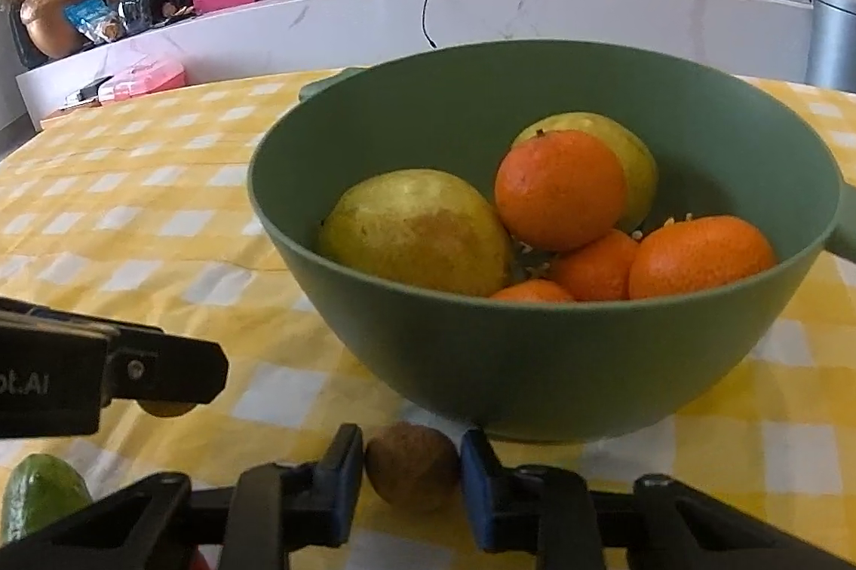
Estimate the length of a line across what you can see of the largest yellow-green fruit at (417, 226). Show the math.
Actual size ≈ 6.2 cm
Opposite edges: (332, 209), (510, 245)
Size in the image = √((510 − 332)² + (245 − 209)²) = 182 px
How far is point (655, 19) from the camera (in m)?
1.319
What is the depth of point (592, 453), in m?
0.168
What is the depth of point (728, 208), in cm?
20.7
